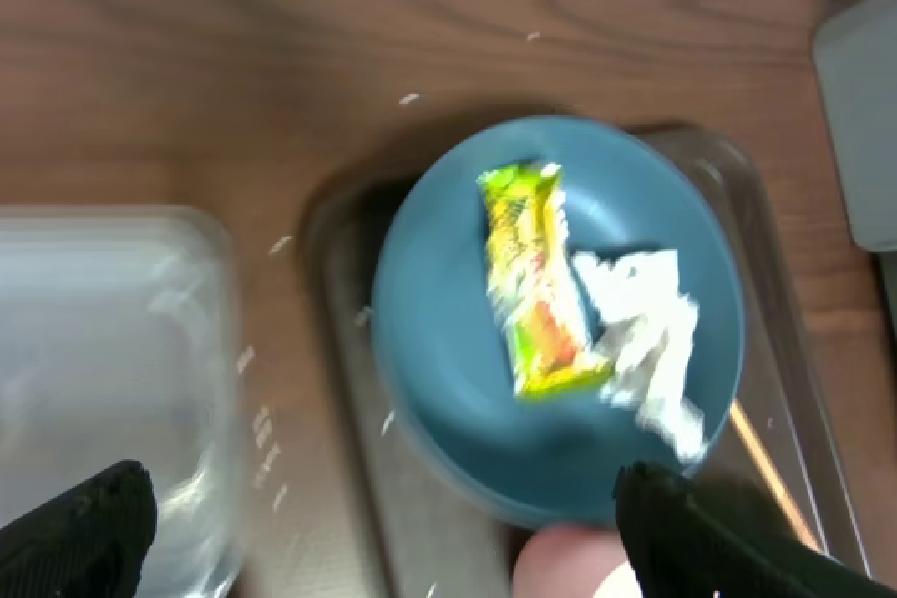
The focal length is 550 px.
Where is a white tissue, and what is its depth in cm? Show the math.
Location: (648, 313)
Opposite edges: (628, 256), (668, 443)
Size in pixels = √((668 − 628)² + (443 − 256)²) = 191 px
Real size ≈ 10.4 cm
Distance = focal length × real size / size in pixels = 550 × 10.4 / 191 = 29.9 cm
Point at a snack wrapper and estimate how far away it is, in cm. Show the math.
Location: (533, 291)
Opposite edges: (508, 165), (563, 388)
Size in pixels = √((563 − 508)² + (388 − 165)²) = 230 px
Real size ≈ 12.6 cm
Distance = focal length × real size / size in pixels = 550 × 12.6 / 230 = 30.1 cm
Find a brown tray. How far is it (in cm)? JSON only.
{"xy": [448, 548], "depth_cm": 29.1}
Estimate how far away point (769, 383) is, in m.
0.347
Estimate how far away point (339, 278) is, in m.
0.297
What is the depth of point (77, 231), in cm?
27.3
